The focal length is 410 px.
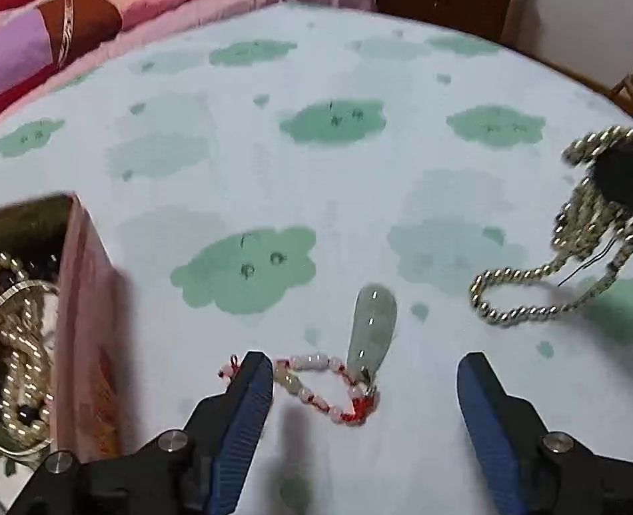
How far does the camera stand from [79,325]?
12.4 cm

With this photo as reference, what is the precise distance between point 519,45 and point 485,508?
1924 millimetres

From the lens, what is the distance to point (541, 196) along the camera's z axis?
201 millimetres

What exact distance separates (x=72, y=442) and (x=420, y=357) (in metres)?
0.125

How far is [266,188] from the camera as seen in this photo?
210 mm

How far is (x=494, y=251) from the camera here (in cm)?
18.1

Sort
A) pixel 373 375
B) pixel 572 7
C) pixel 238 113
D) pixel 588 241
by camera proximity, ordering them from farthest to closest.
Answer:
1. pixel 572 7
2. pixel 238 113
3. pixel 373 375
4. pixel 588 241

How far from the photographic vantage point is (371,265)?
0.179 m

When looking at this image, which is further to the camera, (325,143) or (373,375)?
(325,143)

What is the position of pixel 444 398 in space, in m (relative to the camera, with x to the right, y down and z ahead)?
(0.046, 0.052, 0.140)

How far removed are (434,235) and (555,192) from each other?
3.35 inches

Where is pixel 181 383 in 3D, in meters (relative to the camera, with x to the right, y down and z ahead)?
(-0.052, 0.047, 0.146)

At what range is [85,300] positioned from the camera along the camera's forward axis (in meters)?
0.134

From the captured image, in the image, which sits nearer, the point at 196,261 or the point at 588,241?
the point at 588,241

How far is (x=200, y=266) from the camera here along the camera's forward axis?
181mm

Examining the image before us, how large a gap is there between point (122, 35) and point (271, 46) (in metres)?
0.674

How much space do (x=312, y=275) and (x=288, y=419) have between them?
0.064 metres

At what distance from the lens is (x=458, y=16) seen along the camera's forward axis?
1.235 metres

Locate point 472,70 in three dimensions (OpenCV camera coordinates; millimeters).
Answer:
(119, -148, 282)

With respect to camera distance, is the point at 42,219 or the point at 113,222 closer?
the point at 42,219

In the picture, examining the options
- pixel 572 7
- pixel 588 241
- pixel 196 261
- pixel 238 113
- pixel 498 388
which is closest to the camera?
pixel 498 388

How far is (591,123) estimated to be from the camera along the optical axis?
0.242 metres

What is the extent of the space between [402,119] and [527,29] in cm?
172.1
